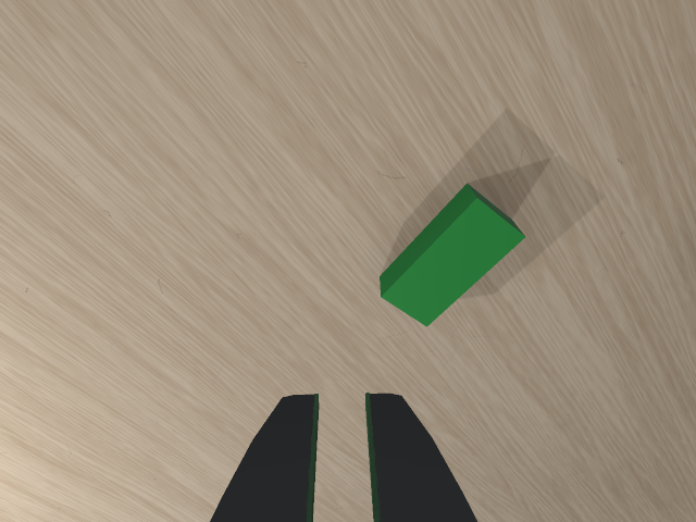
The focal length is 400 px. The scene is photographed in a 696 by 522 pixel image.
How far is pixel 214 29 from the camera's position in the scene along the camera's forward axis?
6.13 inches

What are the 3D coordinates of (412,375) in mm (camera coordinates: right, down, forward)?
(40, 70, 244)

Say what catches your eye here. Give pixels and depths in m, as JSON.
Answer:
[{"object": "block", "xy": [449, 256], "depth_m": 0.180}]

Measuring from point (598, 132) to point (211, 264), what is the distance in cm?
19.2

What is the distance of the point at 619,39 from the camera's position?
153 mm

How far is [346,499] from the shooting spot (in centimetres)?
31.3

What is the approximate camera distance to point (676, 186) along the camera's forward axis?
0.590 ft

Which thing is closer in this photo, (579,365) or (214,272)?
(214,272)

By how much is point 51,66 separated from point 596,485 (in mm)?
411

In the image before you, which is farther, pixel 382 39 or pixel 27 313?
pixel 27 313

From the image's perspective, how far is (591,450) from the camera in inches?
10.74

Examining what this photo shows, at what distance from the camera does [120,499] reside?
1.064ft

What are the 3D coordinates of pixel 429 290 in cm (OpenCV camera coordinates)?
(3.9, 1.4, 19.0)

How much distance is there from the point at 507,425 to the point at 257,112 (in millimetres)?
243

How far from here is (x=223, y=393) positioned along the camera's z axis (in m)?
0.258

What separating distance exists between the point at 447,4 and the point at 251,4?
0.242ft

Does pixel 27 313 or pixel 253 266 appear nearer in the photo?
pixel 253 266

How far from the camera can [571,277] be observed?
0.674 feet
